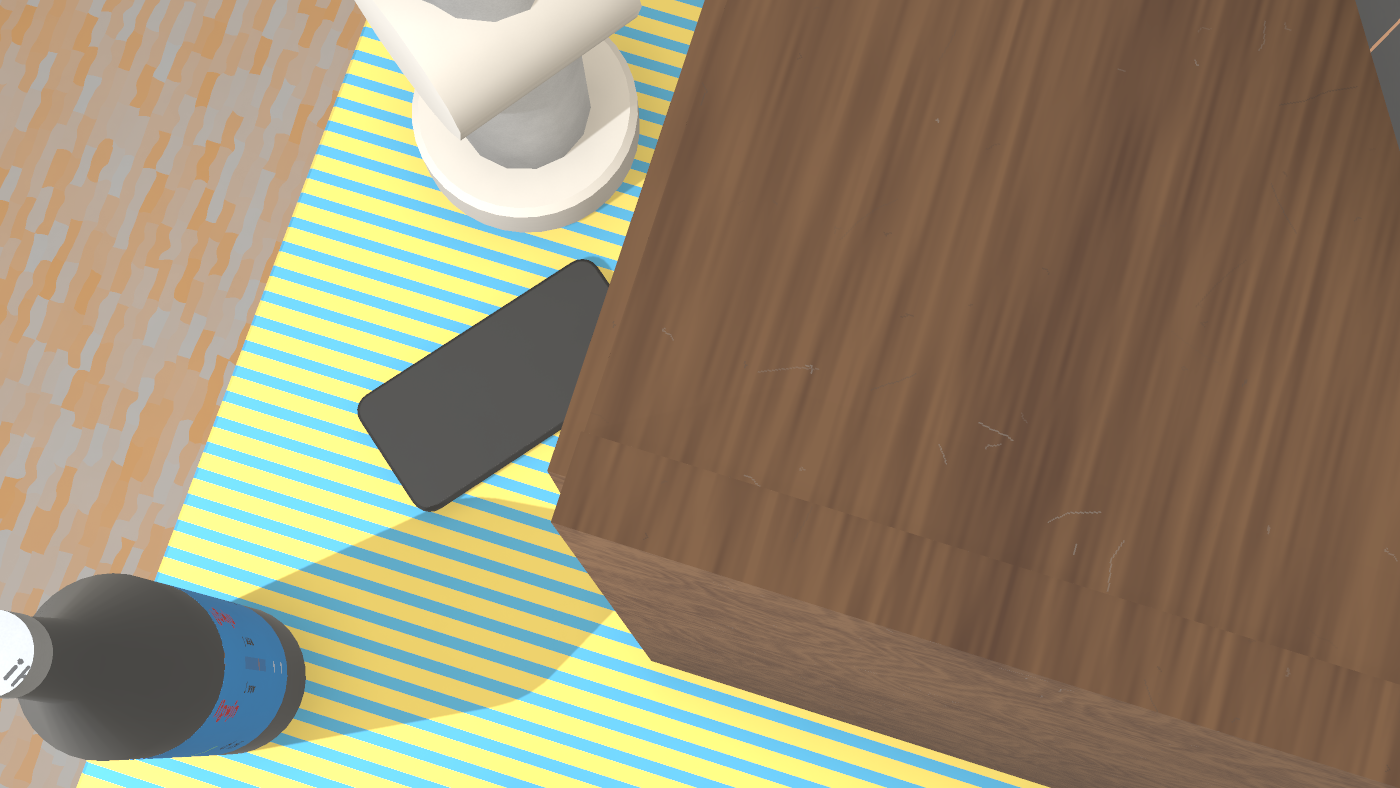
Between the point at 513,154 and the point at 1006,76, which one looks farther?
the point at 513,154

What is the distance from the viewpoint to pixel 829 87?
0.30m

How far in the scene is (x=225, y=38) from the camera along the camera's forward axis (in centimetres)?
159.8

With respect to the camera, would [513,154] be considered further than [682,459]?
Yes

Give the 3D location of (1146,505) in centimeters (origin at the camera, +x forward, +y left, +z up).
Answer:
(29.0, -7.8, -1.9)

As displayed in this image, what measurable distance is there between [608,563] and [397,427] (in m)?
0.56

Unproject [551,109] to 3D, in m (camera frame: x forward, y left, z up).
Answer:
(0.817, 0.073, 0.139)

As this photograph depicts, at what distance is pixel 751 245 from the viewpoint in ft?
0.98

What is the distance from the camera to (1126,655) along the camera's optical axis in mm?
284

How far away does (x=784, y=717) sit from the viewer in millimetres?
861

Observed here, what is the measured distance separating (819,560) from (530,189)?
61.9cm

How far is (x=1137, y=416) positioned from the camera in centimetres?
29.3

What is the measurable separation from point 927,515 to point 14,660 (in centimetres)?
39.8

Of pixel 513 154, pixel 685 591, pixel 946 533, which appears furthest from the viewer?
pixel 513 154

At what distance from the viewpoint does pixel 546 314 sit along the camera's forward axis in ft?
2.94

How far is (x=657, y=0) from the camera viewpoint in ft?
3.08

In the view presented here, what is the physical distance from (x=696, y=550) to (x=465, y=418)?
0.61 meters

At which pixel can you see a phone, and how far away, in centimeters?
(487, 389), 88.7 centimeters
